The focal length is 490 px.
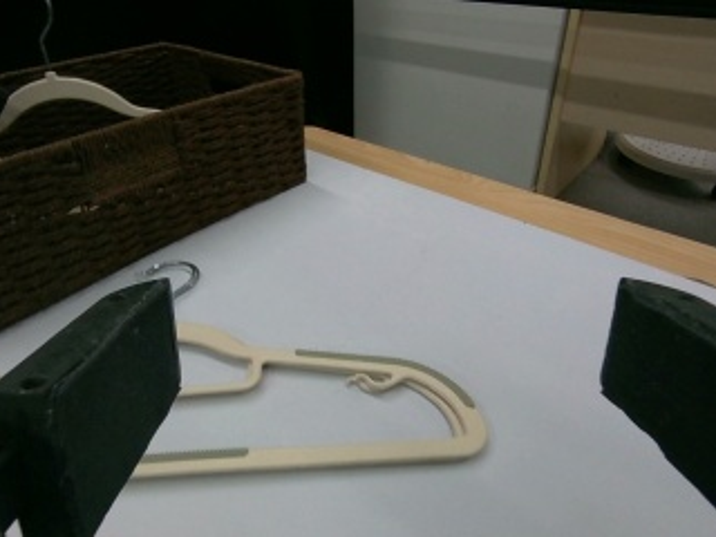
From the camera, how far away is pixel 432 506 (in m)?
0.248

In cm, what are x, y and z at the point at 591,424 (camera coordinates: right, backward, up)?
(13.5, -28.3, -9.0)

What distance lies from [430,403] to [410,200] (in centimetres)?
25.4

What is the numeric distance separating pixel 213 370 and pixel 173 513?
98 millimetres

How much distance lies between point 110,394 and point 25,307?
1.213 feet

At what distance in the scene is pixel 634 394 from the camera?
0.293 feet

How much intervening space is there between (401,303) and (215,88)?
15.39 inches

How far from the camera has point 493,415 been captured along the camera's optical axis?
29.1 cm

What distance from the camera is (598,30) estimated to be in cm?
123.7

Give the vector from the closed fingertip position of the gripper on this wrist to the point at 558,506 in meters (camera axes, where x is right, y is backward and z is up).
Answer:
(0.095, -0.133, -0.114)

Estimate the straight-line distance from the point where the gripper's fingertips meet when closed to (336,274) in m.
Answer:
0.297

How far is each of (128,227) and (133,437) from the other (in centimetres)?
37.2

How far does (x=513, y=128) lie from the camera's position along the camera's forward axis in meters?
1.484

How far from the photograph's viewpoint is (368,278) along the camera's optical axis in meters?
0.401

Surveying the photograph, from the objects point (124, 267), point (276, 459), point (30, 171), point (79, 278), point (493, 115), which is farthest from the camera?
point (493, 115)

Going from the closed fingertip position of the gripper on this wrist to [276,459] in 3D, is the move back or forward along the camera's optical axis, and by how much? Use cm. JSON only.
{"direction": "forward", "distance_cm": 15.5}

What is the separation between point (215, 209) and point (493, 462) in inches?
13.15

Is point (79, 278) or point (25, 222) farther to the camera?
point (79, 278)

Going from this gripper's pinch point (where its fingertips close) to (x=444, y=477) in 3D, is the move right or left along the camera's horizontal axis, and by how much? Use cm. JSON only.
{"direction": "right", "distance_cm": 4.0}

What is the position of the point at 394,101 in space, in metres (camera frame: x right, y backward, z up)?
(0.124, -1.646, 0.564)

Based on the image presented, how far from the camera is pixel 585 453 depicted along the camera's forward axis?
26.9 cm

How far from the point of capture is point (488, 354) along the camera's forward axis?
1.080 feet

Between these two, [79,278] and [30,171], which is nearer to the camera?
[30,171]

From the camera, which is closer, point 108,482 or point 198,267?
point 108,482

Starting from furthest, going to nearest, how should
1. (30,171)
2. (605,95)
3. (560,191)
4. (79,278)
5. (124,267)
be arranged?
1. (560,191)
2. (605,95)
3. (124,267)
4. (79,278)
5. (30,171)

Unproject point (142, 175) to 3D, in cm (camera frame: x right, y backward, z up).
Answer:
(-17.9, -39.7, 7.7)

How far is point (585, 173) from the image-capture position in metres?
1.793
